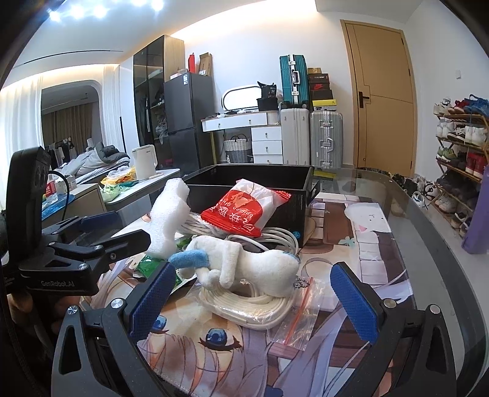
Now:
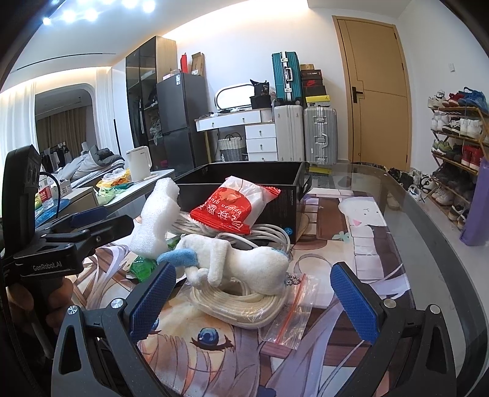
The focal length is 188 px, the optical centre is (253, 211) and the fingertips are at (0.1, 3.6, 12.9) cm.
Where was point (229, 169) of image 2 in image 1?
[237, 171]
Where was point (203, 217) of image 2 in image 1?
[214, 218]
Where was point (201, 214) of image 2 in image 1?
[212, 216]
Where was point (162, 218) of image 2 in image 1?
[172, 218]
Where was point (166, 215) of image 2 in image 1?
[176, 215]
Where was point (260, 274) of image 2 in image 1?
[271, 277]
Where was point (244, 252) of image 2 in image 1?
[256, 255]
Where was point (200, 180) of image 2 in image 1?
[211, 182]
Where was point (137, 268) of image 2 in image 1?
[145, 267]
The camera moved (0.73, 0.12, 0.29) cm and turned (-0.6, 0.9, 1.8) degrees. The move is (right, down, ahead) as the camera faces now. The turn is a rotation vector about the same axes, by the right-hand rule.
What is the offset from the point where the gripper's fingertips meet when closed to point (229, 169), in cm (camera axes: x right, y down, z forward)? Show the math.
Same point in image 1: (237, 171)
Lens distortion: small
Corrected for the turn = (237, 171) rotated by (0.6, -0.9, -1.8) degrees = (233, 169)
Disparity in x = 233 - 229 = 4 px, too small to triangulate
Depth by eye ~ 32.8 cm
Right of the camera ~ -4.3 cm
Down from the camera ~ -7.5 cm
Offset = (right, down, depth) - fingertips = (-4.3, -7.5, 32.8) - (0.1, 3.6, 12.9) = (-4.4, -11.1, 19.9) cm
Between the fingers? no
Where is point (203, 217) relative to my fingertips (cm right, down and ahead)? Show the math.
Same point in image 1: (214, 218)
Lens distortion: small
Corrected for the turn = (214, 218) rotated by (0.6, -0.9, -1.8) degrees = (211, 217)
Disparity in x = 211 - 203 = 8 px, too small to triangulate
Depth by eye ~ 17.3 cm
Right of the camera ~ -4.8 cm
Down from the camera ~ 0.5 cm
Offset = (right, down, depth) - fingertips = (-4.8, 0.5, 17.3) - (0.1, 3.6, 12.9) = (-4.9, -3.1, 4.4) cm
Between the fingers? no
